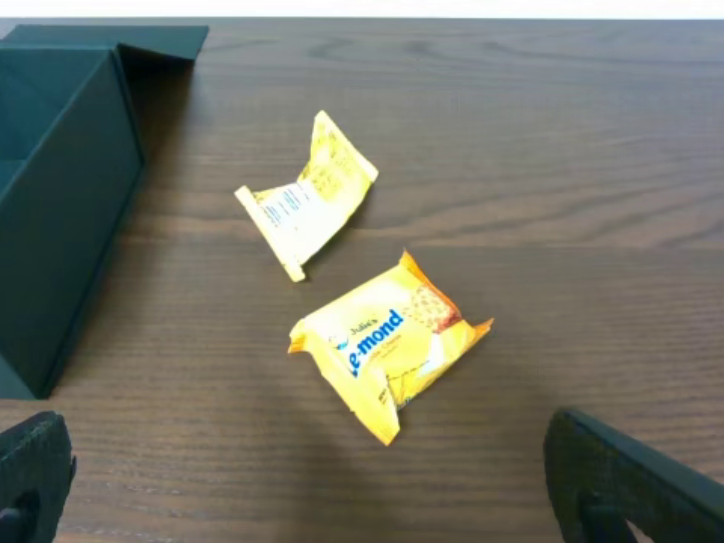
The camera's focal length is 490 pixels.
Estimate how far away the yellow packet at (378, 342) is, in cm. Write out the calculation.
Real span: about 6.5 cm
Opposite edges: (336, 391), (430, 283)
Span in pixels = sqrt((430 - 336)^2 + (391 - 283)^2) = 143 px
Depth = focal length * real span / span in pixels = 490 * 6.5 / 143 = 22.3 cm
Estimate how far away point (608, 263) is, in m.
0.270
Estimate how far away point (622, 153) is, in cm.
34.3
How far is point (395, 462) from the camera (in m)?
0.195
